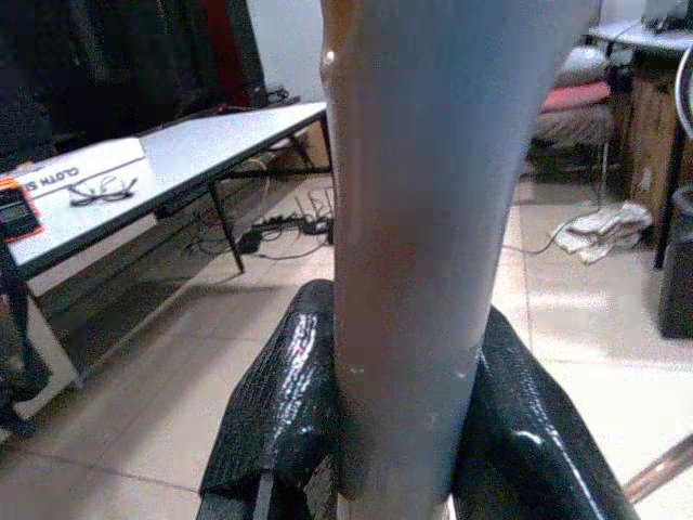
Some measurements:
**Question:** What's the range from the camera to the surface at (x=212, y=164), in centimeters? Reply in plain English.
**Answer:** The depth of the surface at (x=212, y=164) is 91.7 cm.

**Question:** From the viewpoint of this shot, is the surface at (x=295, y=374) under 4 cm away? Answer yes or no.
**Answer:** No

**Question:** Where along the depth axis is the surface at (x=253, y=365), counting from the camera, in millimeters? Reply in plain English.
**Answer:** The distance from the camera to the surface at (x=253, y=365) is 68 mm.

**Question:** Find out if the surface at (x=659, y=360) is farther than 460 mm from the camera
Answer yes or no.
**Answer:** Yes

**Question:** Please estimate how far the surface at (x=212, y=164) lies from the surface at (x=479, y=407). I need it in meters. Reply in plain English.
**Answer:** From the surface at (x=212, y=164) to the surface at (x=479, y=407) it is 0.936 m.

